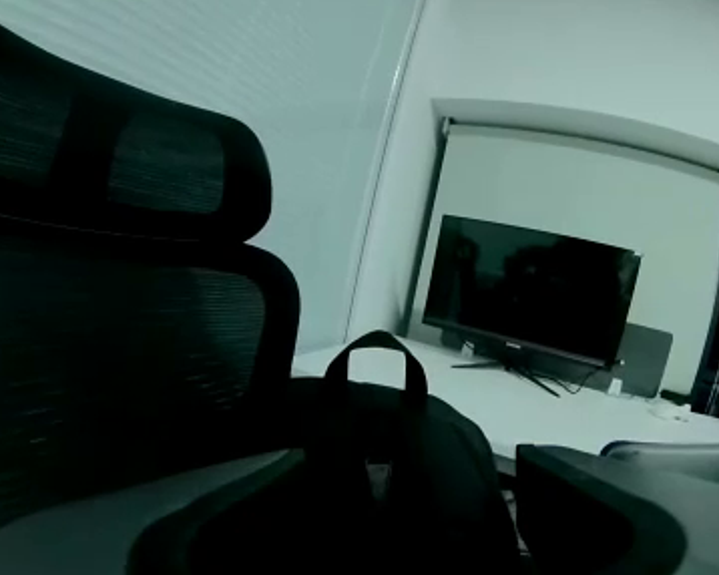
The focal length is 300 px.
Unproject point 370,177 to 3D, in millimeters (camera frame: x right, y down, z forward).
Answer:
(30, -358, 971)

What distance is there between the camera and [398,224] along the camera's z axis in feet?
3.956

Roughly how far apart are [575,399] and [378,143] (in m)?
1.021

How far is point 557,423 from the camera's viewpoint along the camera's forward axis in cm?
55.9

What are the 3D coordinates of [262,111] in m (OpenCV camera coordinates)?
(-0.203, -0.350, 0.569)

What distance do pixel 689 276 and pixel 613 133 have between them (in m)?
0.683

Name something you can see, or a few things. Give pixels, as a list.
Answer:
- bag (398,467)

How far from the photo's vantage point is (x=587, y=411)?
63.8 cm

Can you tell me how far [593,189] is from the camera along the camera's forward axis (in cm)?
100.8

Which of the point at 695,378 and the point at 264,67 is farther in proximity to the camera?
the point at 695,378

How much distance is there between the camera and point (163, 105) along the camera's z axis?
285mm

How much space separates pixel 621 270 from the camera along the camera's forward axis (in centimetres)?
67.8

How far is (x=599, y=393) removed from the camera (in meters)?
0.784

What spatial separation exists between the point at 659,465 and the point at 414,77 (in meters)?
1.311

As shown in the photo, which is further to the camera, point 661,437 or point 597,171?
point 597,171

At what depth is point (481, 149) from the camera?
1244 millimetres

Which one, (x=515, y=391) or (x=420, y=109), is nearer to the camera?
(x=515, y=391)

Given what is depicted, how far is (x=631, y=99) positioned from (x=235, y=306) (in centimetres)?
149.8
